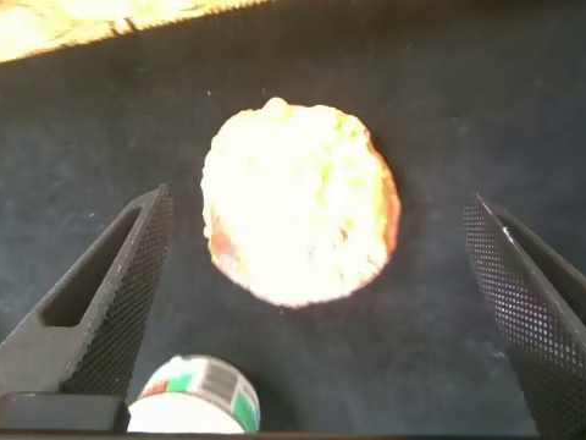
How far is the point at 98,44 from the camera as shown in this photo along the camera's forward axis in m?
0.162

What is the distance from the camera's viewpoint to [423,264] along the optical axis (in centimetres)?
18.0

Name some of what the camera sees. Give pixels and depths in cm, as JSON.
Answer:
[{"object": "bun", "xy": [299, 202], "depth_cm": 12.5}]

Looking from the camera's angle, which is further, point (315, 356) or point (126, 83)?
point (315, 356)

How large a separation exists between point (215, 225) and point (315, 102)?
0.226 feet

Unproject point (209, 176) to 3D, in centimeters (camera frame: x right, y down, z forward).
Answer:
(-2.9, -1.5, 13.7)

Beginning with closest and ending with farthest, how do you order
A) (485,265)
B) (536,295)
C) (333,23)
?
1. (536,295)
2. (485,265)
3. (333,23)

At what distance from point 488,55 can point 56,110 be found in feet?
0.595

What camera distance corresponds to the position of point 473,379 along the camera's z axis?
0.635 feet

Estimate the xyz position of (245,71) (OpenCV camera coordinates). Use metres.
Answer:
(-0.019, -0.061, 0.163)

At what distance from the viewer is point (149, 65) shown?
16.4 cm

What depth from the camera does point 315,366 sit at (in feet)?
0.637

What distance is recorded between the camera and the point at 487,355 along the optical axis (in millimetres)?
190

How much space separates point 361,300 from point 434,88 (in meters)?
0.097

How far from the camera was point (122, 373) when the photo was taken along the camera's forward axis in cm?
8.9

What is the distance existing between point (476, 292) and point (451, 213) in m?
0.040

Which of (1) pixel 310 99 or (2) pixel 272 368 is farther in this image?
(2) pixel 272 368

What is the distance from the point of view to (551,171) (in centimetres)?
16.8
